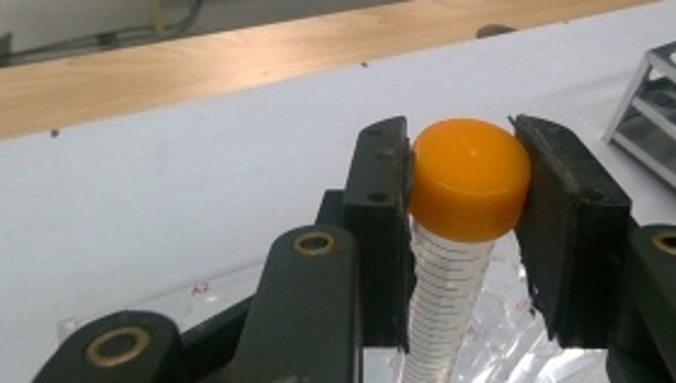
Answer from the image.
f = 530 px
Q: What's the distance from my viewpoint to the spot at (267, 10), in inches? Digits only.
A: 66
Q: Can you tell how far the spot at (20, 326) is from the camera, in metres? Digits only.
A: 0.25
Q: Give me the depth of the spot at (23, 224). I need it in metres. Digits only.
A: 0.28
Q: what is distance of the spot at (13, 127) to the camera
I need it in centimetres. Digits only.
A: 36
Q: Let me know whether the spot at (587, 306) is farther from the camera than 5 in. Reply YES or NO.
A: NO
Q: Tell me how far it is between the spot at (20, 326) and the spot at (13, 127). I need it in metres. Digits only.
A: 0.16
